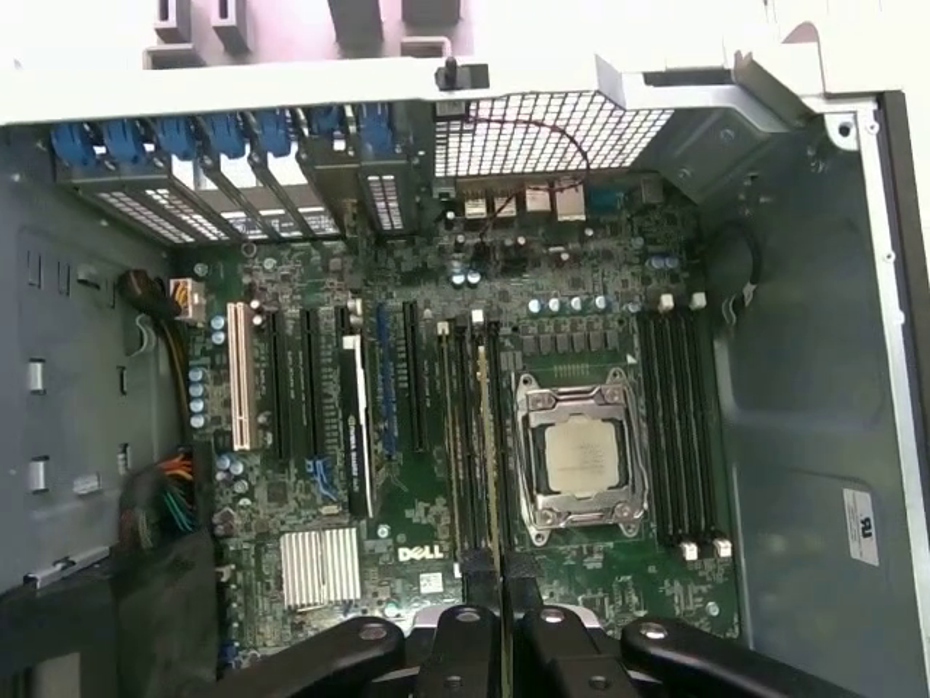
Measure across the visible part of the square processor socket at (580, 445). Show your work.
True size ≈ 8.4 cm
Endpoints: (577, 386), (586, 526)
Size in pixels = sqrt((586 - 577)^2 + (526 - 386)^2) = 140 px
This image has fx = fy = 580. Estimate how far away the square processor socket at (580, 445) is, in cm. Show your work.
Depth = focal length * true size / size in pixels = 580 * 8.4 / 140 = 34.8 cm
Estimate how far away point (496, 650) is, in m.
0.106
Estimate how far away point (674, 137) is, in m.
0.282
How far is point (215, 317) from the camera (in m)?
0.342
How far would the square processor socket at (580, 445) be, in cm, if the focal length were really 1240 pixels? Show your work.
Depth = focal length * true size / size in pixels = 1240 * 8.4 / 140 = 74.4 cm
